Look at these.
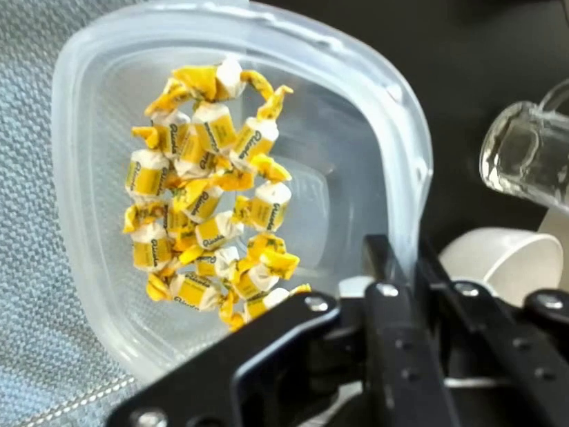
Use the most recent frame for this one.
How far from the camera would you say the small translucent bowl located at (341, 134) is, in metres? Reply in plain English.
It's roughly 0.181 m from the lens.

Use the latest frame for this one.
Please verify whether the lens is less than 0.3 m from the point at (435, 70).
no

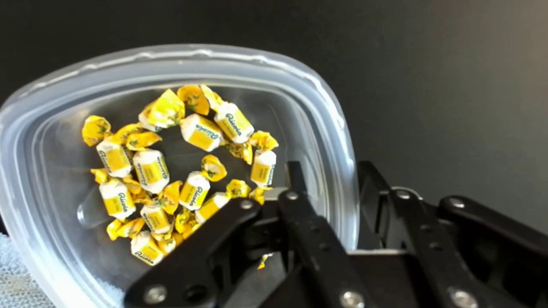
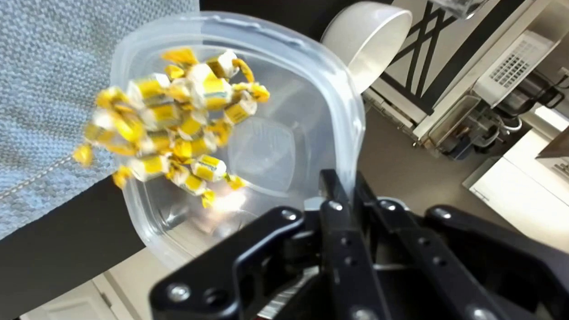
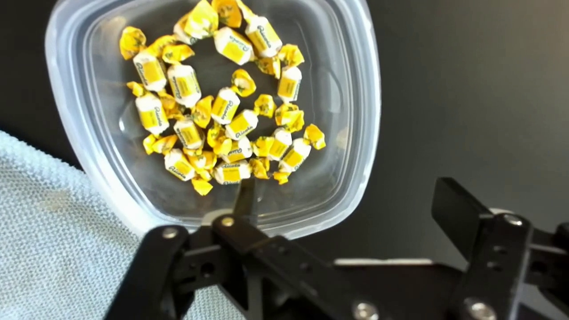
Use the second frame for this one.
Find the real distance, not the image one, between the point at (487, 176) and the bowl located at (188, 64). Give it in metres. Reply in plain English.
Somewhere around 0.204 m.

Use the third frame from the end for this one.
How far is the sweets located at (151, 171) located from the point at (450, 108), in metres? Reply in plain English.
Close to 0.186 m.

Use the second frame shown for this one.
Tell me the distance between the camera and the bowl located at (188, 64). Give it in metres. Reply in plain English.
Depth: 0.131 m.

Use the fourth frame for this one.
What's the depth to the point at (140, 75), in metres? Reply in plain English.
I'd estimate 0.205 m.

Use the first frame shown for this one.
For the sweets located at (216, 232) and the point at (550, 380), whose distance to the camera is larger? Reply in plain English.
The sweets located at (216, 232) are the farther one.

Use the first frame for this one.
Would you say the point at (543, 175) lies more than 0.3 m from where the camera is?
yes

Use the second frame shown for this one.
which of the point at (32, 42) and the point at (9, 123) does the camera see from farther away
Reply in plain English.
The point at (32, 42) sits farther back.

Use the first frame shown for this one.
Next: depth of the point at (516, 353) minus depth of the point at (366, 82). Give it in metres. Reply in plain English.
-0.052 m.

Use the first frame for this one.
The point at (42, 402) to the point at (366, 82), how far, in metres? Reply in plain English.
That's roughly 0.311 m.

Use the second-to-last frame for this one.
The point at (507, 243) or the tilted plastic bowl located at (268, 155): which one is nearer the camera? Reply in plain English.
The point at (507, 243) is closest.

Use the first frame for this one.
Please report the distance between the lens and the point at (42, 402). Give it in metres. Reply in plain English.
0.338 m.

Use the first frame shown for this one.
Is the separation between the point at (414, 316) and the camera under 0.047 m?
no

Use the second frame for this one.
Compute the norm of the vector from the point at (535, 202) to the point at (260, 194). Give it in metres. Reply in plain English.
Best guess: 0.195 m.

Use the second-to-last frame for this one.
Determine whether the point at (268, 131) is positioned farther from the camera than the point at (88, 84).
no

